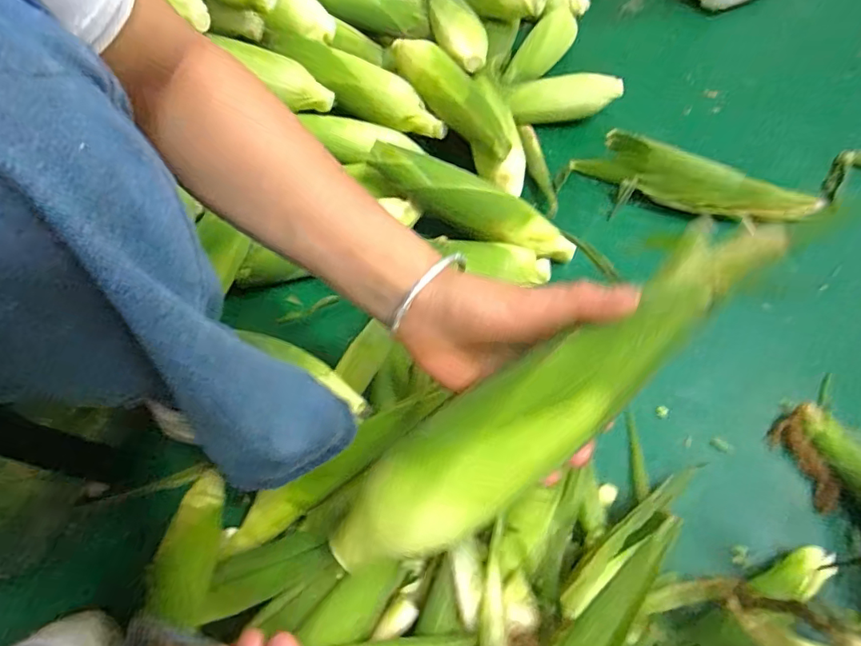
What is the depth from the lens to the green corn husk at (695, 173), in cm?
65.1
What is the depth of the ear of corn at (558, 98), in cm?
74.1
